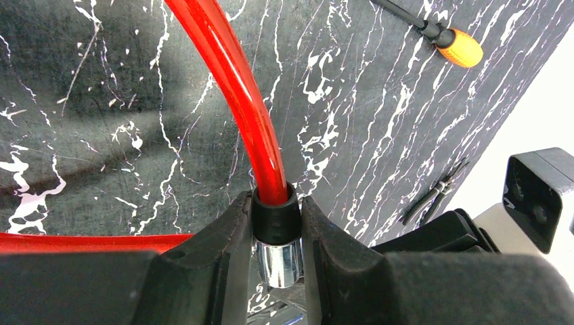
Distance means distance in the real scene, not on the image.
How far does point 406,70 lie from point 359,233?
0.266 metres

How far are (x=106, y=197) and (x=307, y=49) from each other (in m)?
0.164

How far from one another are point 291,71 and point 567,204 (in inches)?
6.61

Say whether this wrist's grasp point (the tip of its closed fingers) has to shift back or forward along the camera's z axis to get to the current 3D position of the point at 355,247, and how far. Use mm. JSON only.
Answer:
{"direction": "back", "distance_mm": 68}

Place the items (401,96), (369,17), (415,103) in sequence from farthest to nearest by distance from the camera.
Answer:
(415,103) → (401,96) → (369,17)

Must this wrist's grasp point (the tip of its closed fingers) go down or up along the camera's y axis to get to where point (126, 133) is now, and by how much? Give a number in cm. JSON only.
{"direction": "up", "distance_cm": 3.6}

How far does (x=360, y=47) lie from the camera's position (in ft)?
0.761

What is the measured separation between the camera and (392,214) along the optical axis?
0.492m

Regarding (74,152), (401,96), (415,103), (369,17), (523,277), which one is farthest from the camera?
(415,103)

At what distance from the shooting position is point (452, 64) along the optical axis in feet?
1.081

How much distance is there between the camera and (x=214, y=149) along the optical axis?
0.679 feet

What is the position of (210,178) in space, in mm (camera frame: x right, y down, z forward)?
(-54, 10, 220)

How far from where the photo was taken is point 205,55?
0.091 meters

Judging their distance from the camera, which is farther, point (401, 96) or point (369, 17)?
point (401, 96)

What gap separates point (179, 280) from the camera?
4.4 centimetres

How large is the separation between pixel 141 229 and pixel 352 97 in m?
0.203

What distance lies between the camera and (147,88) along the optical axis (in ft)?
0.518

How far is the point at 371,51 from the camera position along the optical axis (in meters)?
0.242

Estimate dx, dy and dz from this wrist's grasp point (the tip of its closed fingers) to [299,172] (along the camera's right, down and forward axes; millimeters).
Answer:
(19, -10, 130)

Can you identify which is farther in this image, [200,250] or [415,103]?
[415,103]

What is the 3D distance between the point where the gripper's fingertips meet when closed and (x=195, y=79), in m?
0.086

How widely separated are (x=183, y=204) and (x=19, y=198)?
9.4 cm

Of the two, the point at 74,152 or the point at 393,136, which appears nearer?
the point at 74,152

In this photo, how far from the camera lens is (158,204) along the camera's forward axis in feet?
0.675

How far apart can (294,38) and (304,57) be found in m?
0.017

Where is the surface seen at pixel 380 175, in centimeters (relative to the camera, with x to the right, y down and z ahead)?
(13.0, 1.4, 38.3)

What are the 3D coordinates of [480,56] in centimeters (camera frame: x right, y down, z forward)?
(20.5, -11.2, 29.8)
